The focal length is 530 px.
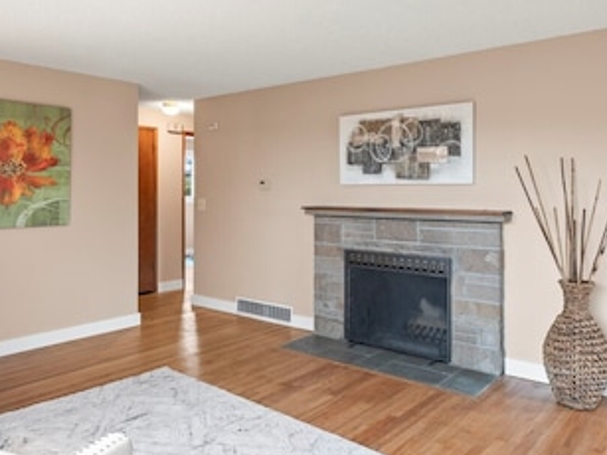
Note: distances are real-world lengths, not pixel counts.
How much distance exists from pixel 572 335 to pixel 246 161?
138 inches

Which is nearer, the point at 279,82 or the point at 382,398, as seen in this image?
the point at 382,398

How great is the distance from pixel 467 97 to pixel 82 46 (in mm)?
2927

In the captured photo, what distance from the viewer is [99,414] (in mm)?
3273

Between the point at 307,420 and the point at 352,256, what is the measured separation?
179 centimetres

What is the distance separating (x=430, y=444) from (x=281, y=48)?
9.11 ft

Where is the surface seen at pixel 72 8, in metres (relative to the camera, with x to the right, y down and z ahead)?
(-1.35, -1.28, 2.99)

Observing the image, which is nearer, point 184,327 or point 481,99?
point 481,99

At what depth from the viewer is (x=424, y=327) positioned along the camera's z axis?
4.31 metres

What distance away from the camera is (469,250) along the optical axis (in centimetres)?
399

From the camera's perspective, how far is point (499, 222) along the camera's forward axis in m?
3.83

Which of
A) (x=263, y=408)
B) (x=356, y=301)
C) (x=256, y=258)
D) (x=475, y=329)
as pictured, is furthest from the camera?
(x=256, y=258)

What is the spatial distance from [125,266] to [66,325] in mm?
747

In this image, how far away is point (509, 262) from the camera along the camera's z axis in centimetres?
387

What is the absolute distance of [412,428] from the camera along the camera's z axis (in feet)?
10.1

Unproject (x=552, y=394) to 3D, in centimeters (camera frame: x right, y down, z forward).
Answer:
(162, 106, 350)

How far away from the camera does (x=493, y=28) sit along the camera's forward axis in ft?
11.0

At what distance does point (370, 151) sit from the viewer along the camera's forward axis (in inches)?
180

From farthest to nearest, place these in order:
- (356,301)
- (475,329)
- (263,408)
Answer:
(356,301)
(475,329)
(263,408)

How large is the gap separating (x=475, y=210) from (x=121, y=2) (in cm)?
279

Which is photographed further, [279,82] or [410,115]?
[279,82]

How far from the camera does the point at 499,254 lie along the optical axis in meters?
3.86

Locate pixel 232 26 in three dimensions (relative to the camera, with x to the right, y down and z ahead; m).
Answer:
(-0.46, -1.31, 3.30)
